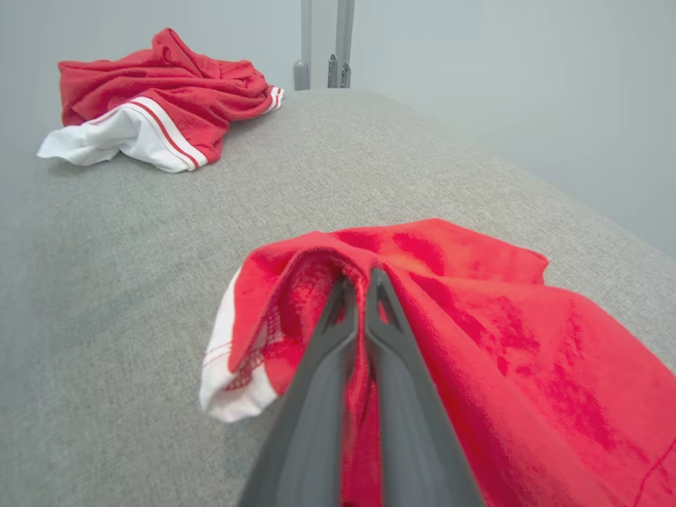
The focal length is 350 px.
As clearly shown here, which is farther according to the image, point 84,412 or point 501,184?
point 501,184

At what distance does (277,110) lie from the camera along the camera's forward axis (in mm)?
412

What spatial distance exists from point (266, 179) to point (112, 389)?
186mm

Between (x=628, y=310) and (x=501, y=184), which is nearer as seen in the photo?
(x=628, y=310)

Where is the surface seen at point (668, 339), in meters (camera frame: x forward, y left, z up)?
(0.197, -0.199, -0.052)

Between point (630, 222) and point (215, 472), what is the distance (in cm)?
65.8

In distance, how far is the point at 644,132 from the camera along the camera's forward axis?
0.48m

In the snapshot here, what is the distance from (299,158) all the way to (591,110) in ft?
1.63

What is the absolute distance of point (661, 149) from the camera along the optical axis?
46.6 cm

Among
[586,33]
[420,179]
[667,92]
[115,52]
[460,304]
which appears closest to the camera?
[460,304]

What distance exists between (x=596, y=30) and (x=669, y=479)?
0.60m

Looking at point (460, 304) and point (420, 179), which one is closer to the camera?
point (460, 304)

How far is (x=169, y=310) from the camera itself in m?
0.20

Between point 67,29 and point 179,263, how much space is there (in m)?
0.72

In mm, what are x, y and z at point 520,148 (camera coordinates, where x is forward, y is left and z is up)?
(644, -346, 199)

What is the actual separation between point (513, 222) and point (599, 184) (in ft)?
1.36

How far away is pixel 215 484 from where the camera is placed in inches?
5.60

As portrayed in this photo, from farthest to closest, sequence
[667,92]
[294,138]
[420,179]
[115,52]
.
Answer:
[115,52] → [667,92] → [294,138] → [420,179]

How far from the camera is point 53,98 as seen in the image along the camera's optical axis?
69.4 cm

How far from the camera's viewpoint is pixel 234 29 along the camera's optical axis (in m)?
0.79

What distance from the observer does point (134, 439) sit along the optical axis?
0.16m

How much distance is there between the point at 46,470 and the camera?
0.493 ft

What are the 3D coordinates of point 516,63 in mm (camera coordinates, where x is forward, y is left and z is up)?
(597, -316, 337)
